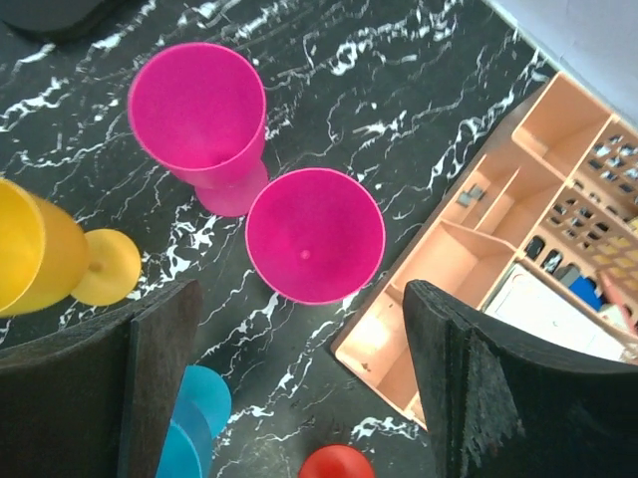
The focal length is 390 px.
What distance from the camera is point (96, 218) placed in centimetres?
38.5

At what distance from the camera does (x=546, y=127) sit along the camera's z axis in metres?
0.412

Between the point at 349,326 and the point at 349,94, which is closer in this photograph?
the point at 349,326

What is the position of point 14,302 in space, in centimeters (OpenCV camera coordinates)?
(-17.0, 3.3, 21.6)

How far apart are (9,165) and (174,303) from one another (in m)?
0.381

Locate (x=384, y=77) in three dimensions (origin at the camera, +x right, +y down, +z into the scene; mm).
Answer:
(71, -183, 432)

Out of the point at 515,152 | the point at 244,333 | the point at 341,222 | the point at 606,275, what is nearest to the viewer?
the point at 341,222

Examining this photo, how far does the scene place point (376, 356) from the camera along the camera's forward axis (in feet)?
1.271

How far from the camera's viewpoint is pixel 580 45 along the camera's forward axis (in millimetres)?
445

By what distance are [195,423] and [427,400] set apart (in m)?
0.170

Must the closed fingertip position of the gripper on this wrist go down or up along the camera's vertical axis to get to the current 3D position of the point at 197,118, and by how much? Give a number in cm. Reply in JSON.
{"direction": "up", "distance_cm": 11.3}

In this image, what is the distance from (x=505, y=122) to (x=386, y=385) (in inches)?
11.48

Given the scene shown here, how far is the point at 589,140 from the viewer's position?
351 millimetres

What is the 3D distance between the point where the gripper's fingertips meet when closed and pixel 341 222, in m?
0.147

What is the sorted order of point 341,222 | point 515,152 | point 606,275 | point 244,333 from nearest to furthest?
point 341,222, point 515,152, point 244,333, point 606,275

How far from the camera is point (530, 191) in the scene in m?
0.378

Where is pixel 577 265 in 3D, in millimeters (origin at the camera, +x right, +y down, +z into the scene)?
(276, 24, 415)

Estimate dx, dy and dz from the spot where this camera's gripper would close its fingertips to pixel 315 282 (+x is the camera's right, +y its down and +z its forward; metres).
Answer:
(0.005, 0.012, 0.132)

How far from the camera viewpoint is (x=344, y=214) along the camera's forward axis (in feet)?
0.916

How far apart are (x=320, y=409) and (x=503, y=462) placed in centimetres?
32.7

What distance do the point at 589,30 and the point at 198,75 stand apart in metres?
0.431

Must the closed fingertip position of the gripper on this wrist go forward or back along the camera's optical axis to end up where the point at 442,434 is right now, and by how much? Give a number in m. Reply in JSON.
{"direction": "back", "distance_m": 0.041}

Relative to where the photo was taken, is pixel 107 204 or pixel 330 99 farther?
pixel 330 99

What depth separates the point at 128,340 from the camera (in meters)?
0.093

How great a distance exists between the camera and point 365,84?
42.9cm

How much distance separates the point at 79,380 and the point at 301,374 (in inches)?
12.90
